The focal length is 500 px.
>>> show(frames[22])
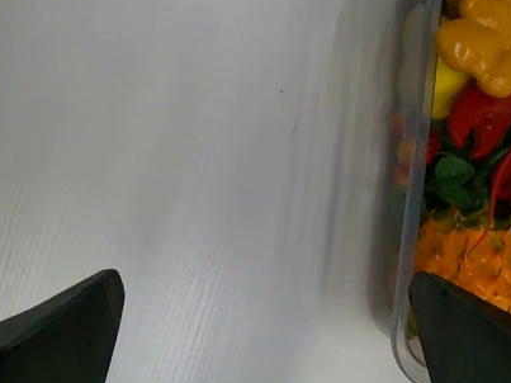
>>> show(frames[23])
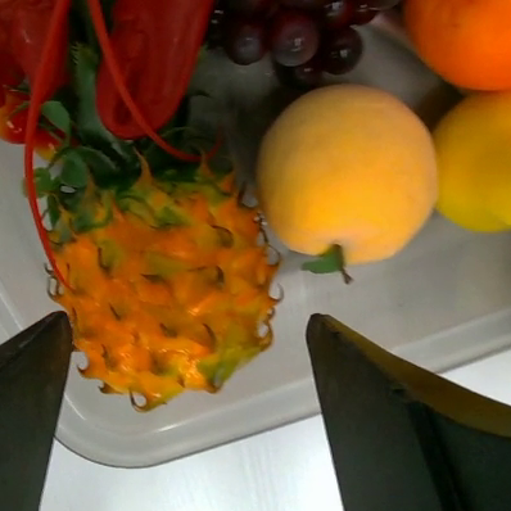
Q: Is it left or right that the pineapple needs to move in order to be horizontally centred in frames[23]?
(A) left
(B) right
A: B
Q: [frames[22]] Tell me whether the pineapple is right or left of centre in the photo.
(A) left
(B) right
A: B
